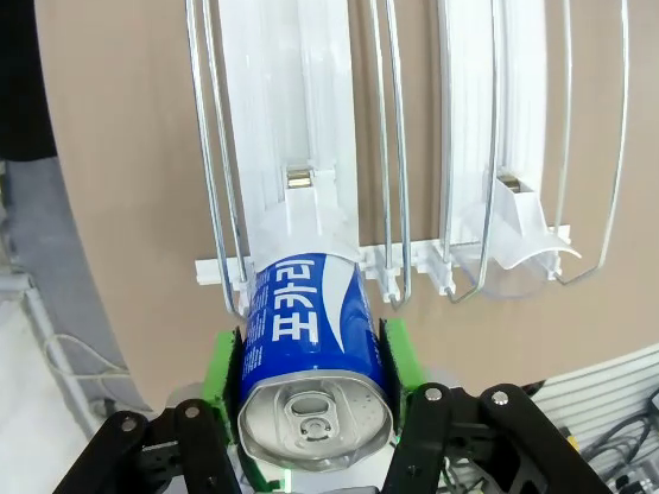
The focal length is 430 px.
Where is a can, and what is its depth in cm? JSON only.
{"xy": [314, 413], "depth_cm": 11.3}
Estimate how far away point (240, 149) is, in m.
0.230
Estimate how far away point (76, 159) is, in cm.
23.7
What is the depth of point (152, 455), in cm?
9.0
